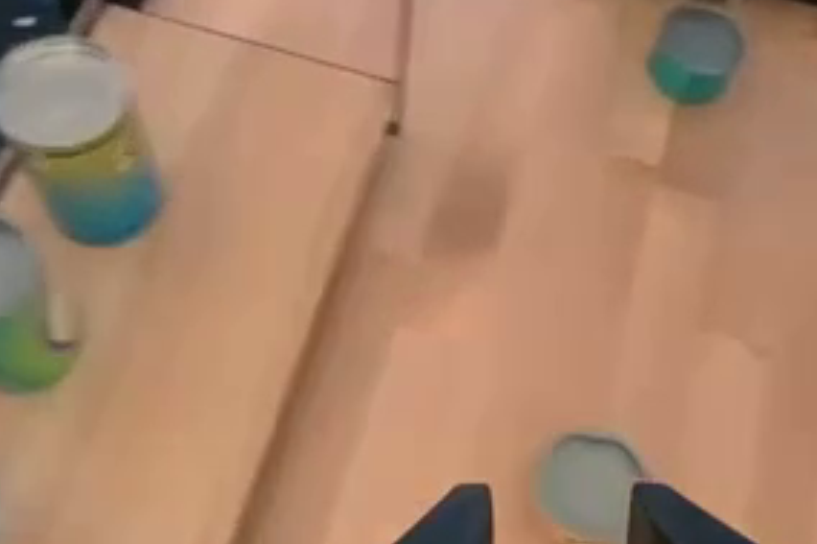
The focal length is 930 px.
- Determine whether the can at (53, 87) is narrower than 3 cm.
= No.
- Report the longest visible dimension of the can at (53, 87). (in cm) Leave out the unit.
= 11.2
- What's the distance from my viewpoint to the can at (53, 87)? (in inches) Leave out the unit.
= 18.2
